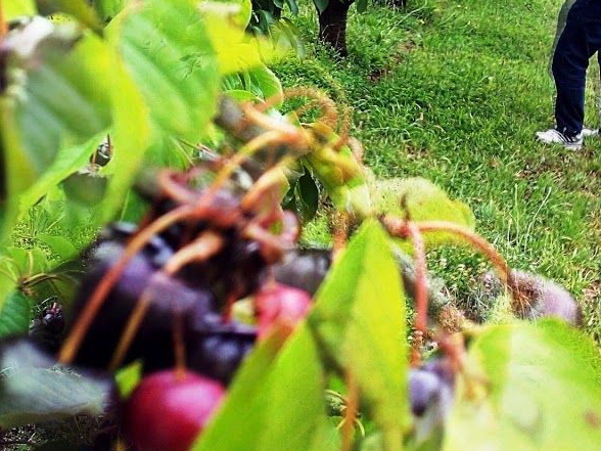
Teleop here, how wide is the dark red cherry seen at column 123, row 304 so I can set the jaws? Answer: From the image, the width of the dark red cherry seen at column 123, row 304 is estimated at 2.4 centimeters.
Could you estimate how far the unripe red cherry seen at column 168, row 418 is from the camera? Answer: Measured from the camera, the unripe red cherry seen at column 168, row 418 is 18.6 centimeters away.
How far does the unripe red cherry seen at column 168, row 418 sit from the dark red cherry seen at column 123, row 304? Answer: The distance of the dark red cherry seen at column 123, row 304 from the unripe red cherry seen at column 168, row 418 is about 2.1 centimeters.
